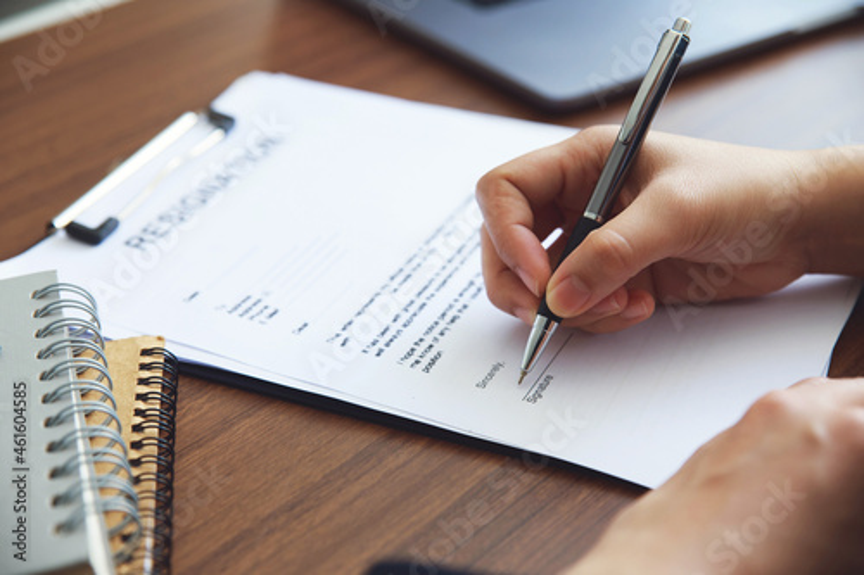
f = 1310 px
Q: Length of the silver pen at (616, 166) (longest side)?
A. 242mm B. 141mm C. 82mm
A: B
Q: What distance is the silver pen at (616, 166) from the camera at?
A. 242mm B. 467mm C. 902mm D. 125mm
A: B
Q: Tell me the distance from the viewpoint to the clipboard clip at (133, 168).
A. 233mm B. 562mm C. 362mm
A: B
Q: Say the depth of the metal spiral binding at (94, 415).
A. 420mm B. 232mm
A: A
